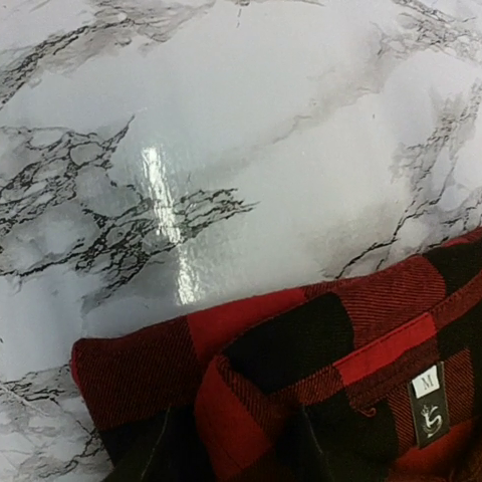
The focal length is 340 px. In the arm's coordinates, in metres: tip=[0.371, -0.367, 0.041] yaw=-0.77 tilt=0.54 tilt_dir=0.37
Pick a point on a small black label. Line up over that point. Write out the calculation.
Small black label: pixel (427, 392)
Where the gripper would land: (237, 424)
Offset right in the image ≈ 0.071 m
Offset up in the image ≈ 0.000 m
Image right, in the arm's axes = (cos(yaw), sin(yaw)) = (cos(-0.77), sin(-0.77)) = (0.718, -0.696)
Image up, in the arm's axes = (-sin(yaw), cos(yaw)) = (0.696, 0.718)
Move = offset right × image right + offset up × image up = 0.071 × (0.718, -0.696) + 0.000 × (0.696, 0.718) = (0.051, -0.049) m
Target = tip + move = (0.371, -0.367) + (0.051, -0.049) = (0.422, -0.416) m
Distance to move = √(0.051² + (-0.049)²) = 0.071 m
Already lined up (within 0.02 m)? 0.071 ≥ 0.02, so no
